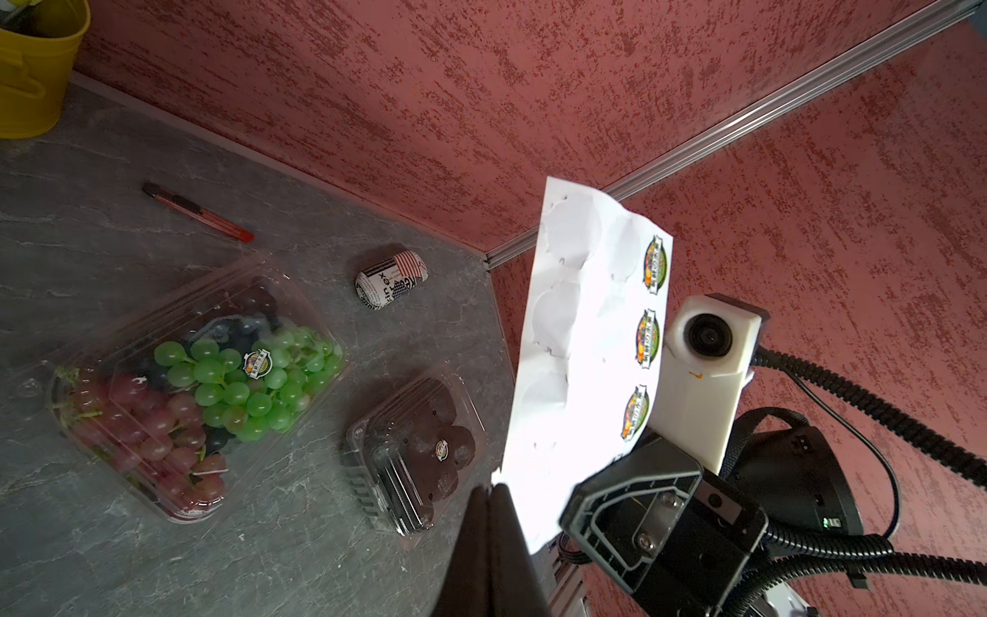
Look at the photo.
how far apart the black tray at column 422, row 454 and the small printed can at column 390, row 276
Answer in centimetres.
26.2 cm
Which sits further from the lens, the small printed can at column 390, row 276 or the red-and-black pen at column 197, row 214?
The small printed can
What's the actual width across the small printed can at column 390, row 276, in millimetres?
58 mm
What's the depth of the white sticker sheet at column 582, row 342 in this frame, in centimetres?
11.6 cm
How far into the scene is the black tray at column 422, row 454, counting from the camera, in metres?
0.421 m
